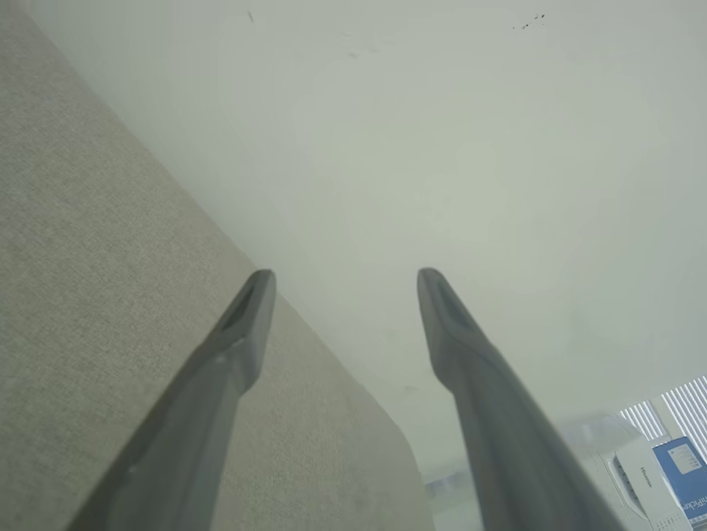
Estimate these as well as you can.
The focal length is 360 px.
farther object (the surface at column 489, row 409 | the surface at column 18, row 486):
surface at column 18, row 486
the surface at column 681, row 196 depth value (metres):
0.690
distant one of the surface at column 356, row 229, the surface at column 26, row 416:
surface at column 356, row 229
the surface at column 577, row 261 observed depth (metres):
0.753
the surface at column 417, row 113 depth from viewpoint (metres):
0.552
